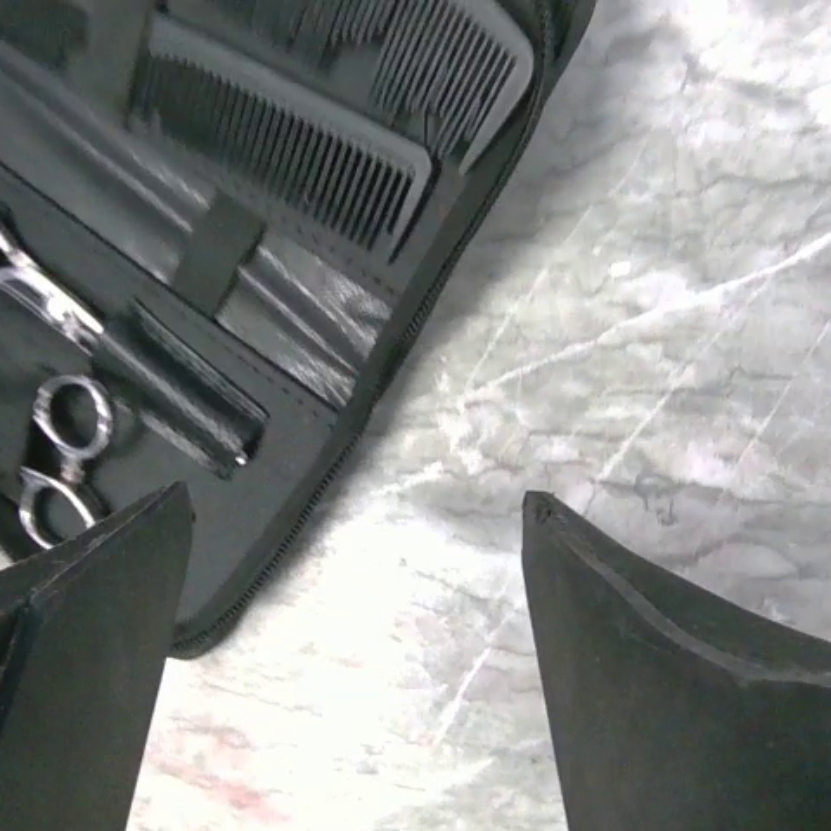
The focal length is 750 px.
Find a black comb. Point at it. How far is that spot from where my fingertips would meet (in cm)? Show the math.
Where the fingertips would meet: pixel (351, 506), depth: about 14.9 cm
Black comb: pixel (309, 151), depth: about 18.1 cm
Ahead = object depth - fingertip depth = 18.1 - 14.9 = 3.2 cm
Right of the fingertips: about -1.2 cm
Down from the fingertips: about -8.2 cm
Distance = sqrt(ahead^2 + right^2 + down^2) = sqrt(3.2^2 + (-1.2)^2 + (-8.2)^2) = 8.9 cm
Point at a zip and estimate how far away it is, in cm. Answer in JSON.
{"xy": [191, 648], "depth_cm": 22.0}
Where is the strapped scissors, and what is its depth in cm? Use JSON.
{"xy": [78, 454], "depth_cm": 21.7}
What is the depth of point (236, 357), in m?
0.205
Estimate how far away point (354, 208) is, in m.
0.183
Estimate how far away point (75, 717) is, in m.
0.094
